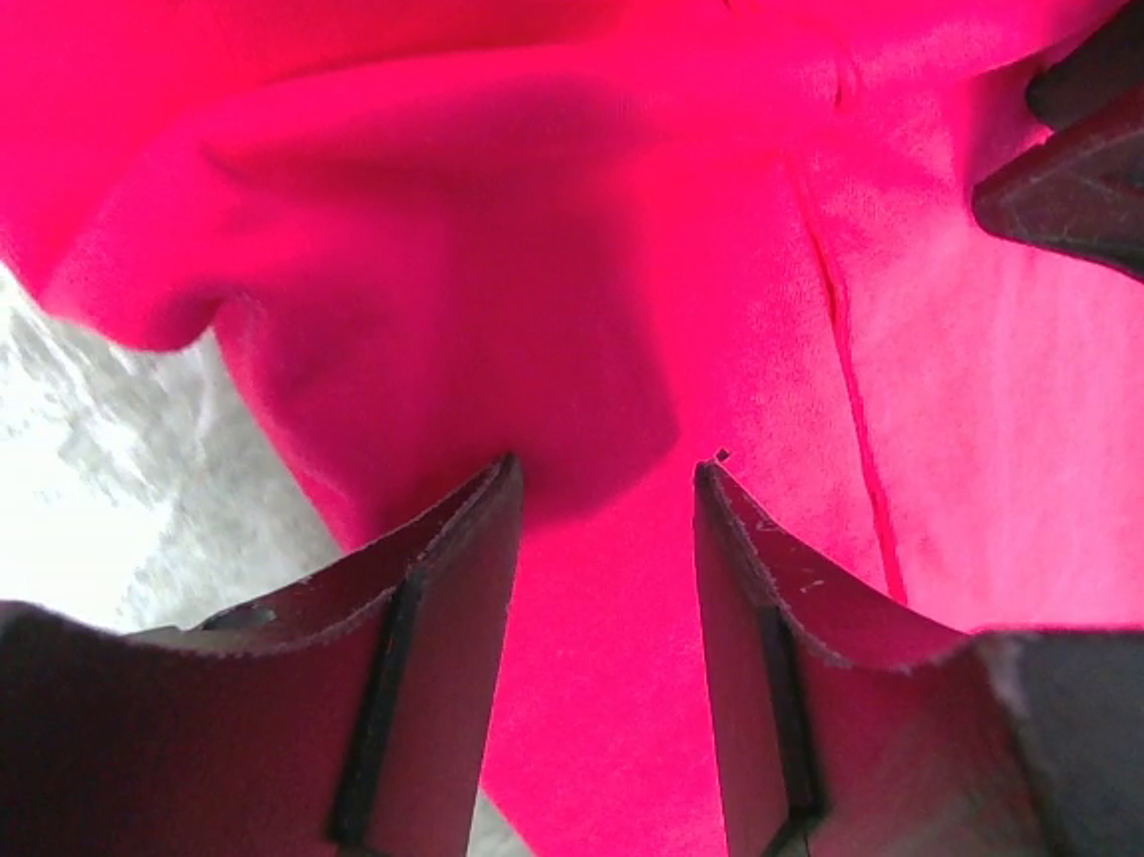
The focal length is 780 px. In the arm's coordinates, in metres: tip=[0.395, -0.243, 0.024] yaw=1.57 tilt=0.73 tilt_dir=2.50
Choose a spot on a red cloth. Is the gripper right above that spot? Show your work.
Red cloth: pixel (458, 299)
Where the gripper would land: (585, 462)
Error right in the image ~ -0.023 m
Error up in the image ~ 0.035 m
Image right, in the arm's axes = (cos(yaw), sin(yaw)) = (cos(1.57), sin(1.57)) = (0.001, 1.000)
Image up, in the arm's axes = (-sin(yaw), cos(yaw)) = (-1.000, 0.001)
Move = error right * image right + error up * image up = -0.023 * (0.001, 1.000) + 0.035 * (-1.000, 0.001) = (-0.035, -0.023) m
Goal = tip + move = (0.395, -0.243) + (-0.035, -0.023) = (0.360, -0.266) m
Length of the move = sqrt((-0.035)**2 + (-0.023)**2) = 0.042 m
Lined up (within 0.02 m)? 0.042 >= 0.02, so no
